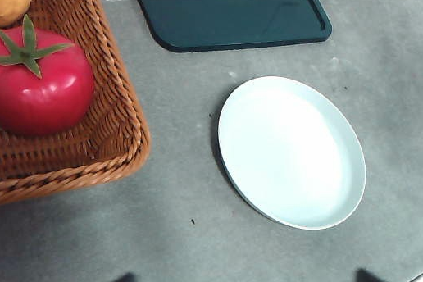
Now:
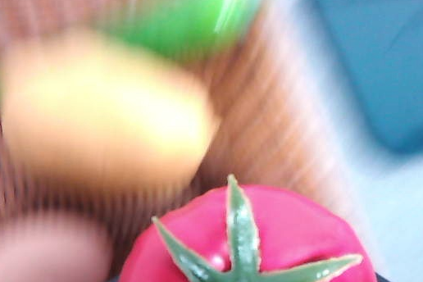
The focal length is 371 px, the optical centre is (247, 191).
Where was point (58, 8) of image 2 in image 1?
out of view
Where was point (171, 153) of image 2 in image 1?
out of view
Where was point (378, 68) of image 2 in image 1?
out of view
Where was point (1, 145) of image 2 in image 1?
out of view
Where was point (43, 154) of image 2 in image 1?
out of view
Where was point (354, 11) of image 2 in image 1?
out of view
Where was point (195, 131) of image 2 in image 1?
out of view
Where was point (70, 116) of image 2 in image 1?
out of view
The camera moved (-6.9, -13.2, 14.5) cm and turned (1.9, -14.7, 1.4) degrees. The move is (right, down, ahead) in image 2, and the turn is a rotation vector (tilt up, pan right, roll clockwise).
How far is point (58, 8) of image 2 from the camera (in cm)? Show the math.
In image 1: out of view, so can't triangulate
Depth ~ 21.4 cm
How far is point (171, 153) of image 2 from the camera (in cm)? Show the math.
In image 1: out of view, so can't triangulate
Depth ~ 19.4 cm
